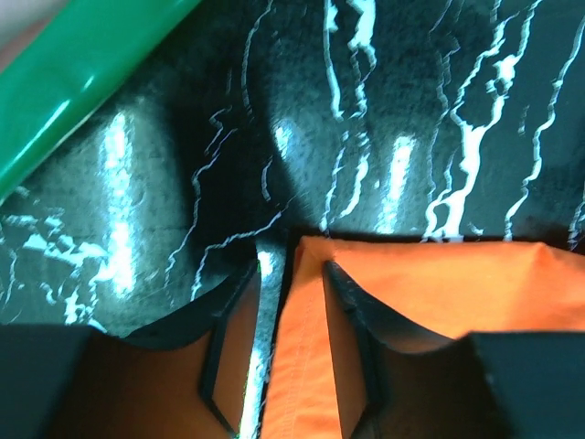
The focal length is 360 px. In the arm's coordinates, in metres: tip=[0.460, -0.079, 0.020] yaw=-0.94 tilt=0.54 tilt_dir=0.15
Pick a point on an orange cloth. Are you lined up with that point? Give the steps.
Orange cloth: pixel (455, 288)
Spot straight below the gripper: (285, 262)
Offset right in the picture ≈ 0.090 m
Offset up in the picture ≈ -0.026 m
Picture right, in the arm's axes = (cos(yaw), sin(yaw)) = (cos(-0.94), sin(-0.94)) = (0.590, -0.808)
Picture up, in the arm's axes = (-sin(yaw), cos(yaw)) = (0.808, 0.590)
Move = offset right * picture right + offset up * picture up = 0.090 * (0.590, -0.808) + (-0.026) * (0.808, 0.590) = (0.032, -0.088) m
Goal = tip + move = (0.460, -0.079) + (0.032, -0.088) = (0.492, -0.167) m
Length of the move = sqrt(0.032^2 + (-0.088)^2) = 0.094 m
Lined up (within 0.02 m)? 0.094 >= 0.02, so no
